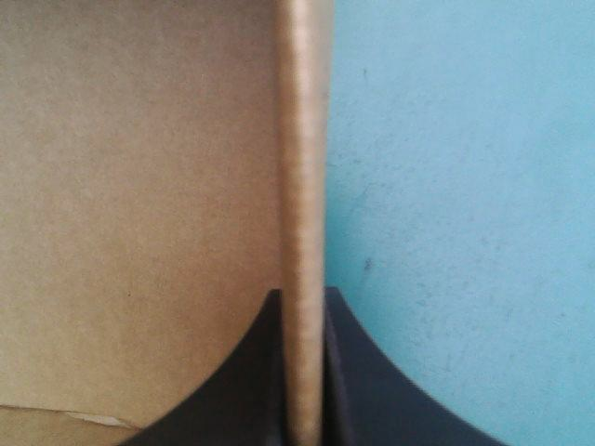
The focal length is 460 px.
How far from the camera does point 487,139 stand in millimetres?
338

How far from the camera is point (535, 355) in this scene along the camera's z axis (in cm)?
31.3

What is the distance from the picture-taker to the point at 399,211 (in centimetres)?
33.8

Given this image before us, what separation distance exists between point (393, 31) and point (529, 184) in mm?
153

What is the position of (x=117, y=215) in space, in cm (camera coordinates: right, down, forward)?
(-6.3, 0.5, 16.2)

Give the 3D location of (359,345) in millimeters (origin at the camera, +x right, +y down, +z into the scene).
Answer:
(12, 28, 90)

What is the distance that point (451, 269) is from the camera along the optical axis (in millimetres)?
328

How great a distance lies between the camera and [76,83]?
15.2cm

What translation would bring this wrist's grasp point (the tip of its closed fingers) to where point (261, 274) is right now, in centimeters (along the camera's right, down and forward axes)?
(-1.4, -0.6, 4.1)

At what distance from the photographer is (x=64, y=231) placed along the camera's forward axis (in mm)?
165

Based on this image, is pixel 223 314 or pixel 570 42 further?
pixel 570 42

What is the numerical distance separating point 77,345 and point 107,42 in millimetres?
108

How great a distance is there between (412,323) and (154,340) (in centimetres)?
20.9

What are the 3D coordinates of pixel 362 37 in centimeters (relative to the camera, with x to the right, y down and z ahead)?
(5.1, -12.8, 36.0)

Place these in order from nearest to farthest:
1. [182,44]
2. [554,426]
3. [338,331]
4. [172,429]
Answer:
[172,429] < [338,331] < [182,44] < [554,426]

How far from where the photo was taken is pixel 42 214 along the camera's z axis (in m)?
0.17

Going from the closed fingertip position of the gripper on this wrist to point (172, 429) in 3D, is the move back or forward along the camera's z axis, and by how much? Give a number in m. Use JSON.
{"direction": "back", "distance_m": 0.059}

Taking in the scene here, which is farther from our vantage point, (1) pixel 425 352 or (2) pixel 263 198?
(1) pixel 425 352

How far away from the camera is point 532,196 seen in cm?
32.9

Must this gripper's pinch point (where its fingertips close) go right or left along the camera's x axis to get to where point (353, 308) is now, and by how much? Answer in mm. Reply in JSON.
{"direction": "right", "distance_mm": 40}

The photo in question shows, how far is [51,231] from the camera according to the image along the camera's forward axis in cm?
16.5

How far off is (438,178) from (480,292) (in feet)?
0.28

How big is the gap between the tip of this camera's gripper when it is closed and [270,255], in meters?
0.04

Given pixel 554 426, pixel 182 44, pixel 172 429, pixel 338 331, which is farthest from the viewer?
pixel 554 426

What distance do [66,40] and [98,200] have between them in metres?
0.05

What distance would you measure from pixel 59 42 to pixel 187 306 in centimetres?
9.8

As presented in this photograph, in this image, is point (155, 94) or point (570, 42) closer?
point (155, 94)
